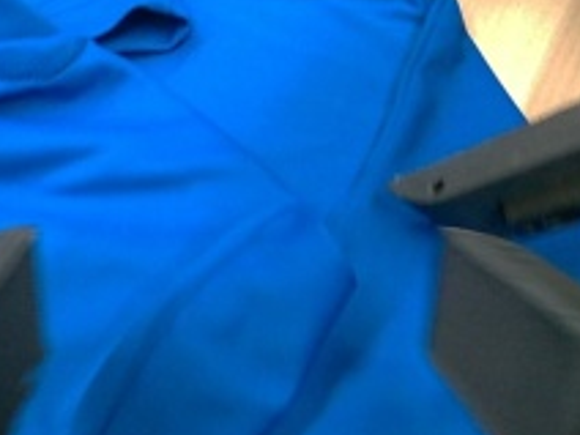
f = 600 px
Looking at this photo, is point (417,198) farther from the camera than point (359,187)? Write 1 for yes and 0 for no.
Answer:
0
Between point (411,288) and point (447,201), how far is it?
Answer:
2.5 cm
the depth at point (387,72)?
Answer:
16.2 cm
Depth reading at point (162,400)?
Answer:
11.7 cm
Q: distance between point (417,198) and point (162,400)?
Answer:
6.4 cm
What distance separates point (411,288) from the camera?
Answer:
13.3 cm
